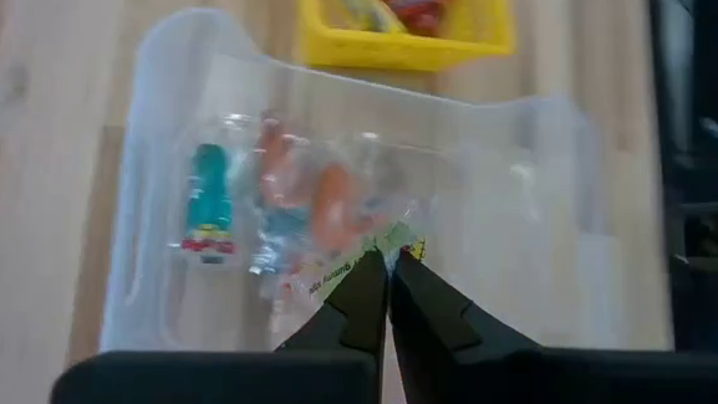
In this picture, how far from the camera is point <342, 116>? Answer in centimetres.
23.4 cm.
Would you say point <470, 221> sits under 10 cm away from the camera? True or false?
False.
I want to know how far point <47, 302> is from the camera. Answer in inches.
6.6 in.
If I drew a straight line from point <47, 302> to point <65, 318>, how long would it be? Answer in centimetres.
1.0 cm.
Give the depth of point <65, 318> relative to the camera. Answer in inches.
6.7 in.
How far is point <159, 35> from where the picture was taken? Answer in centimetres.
20.1 cm.
